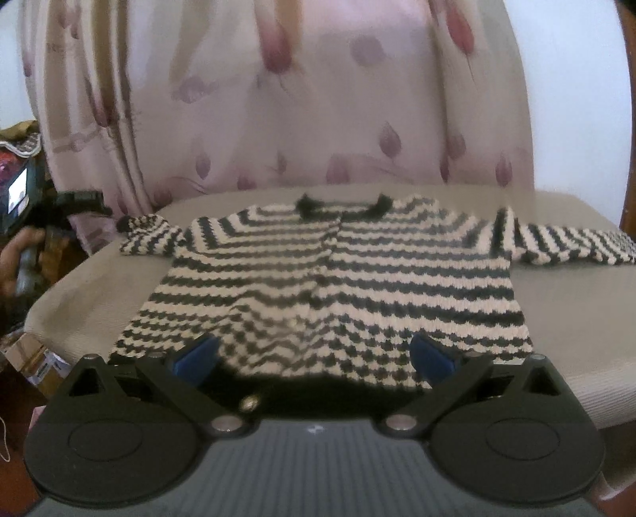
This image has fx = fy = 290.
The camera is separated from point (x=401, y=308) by 11 inches.
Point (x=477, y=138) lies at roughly 22 inches from the camera.
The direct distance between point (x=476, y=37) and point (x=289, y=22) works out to 16 inches.
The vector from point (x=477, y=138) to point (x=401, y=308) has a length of 20 inches.
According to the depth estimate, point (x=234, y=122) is 27 inches from the camera.
